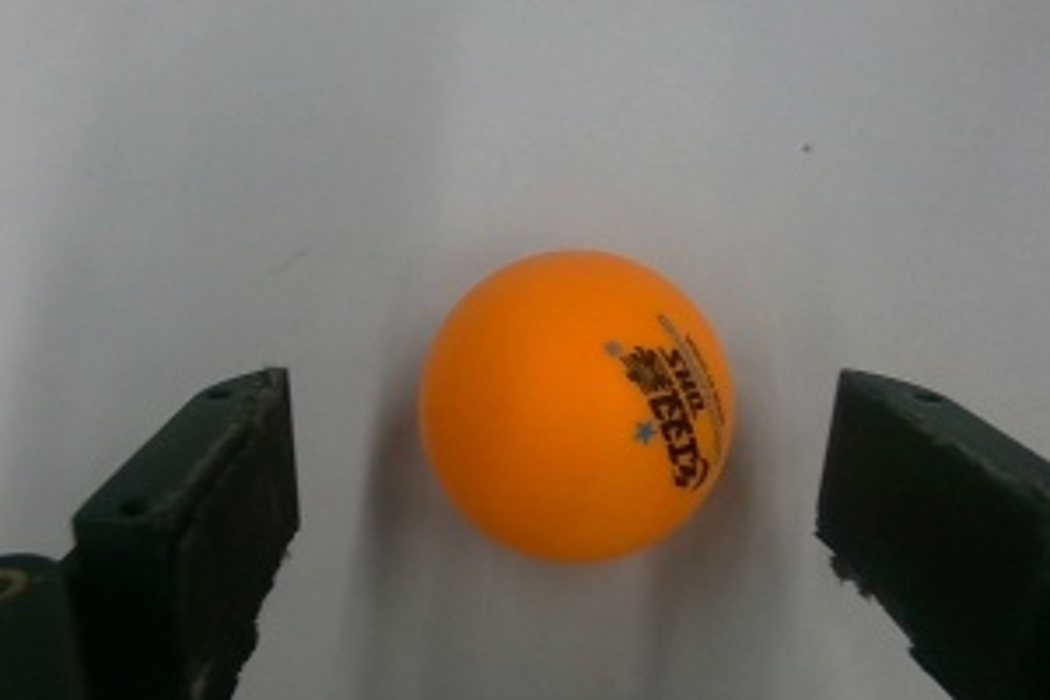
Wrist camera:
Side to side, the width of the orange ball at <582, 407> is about 4 centimetres.
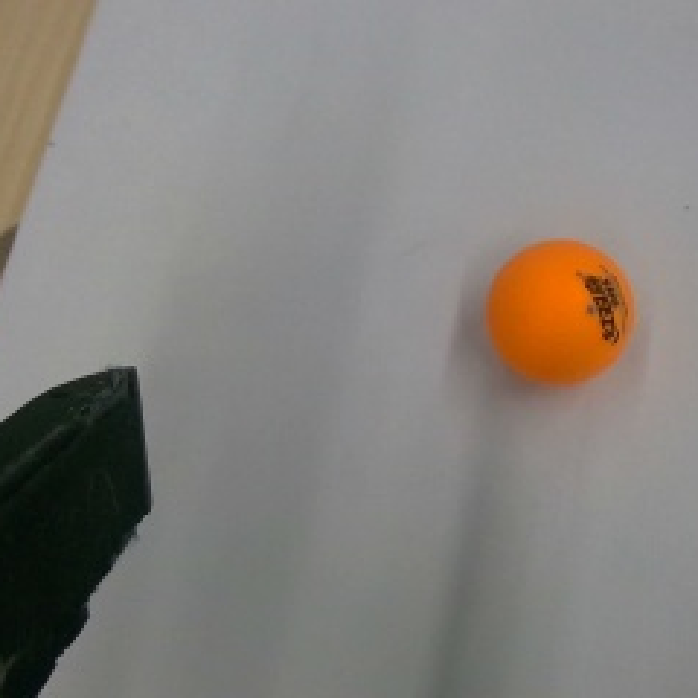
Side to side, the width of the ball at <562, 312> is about 4 centimetres.
